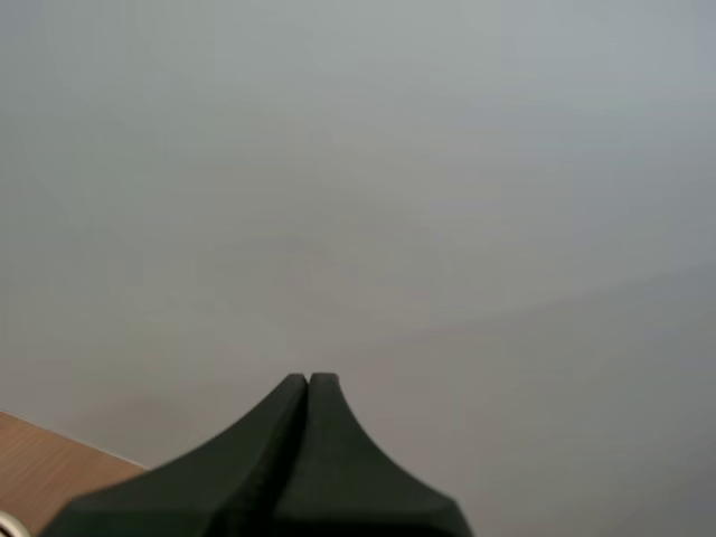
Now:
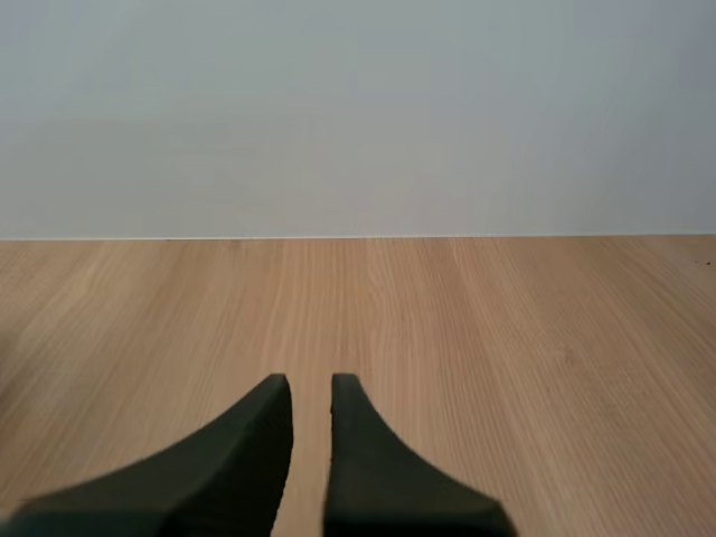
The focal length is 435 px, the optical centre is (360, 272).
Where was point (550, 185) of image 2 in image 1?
out of view
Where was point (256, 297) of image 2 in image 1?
out of view
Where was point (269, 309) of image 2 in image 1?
out of view
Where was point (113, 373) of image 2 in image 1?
out of view
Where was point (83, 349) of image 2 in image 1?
out of view
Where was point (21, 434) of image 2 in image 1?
out of view
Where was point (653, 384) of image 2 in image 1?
out of view
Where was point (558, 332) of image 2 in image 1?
out of view
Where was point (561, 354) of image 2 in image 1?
out of view
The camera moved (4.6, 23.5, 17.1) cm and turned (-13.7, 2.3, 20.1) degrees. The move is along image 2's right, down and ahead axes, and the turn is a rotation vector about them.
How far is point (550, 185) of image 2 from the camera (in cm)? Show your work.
Same point in image 1: out of view, so can't triangulate
Depth by eye ≈ 41.2 cm
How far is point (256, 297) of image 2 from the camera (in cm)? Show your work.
Same point in image 1: out of view, so can't triangulate
Depth by eye ≈ 36.6 cm
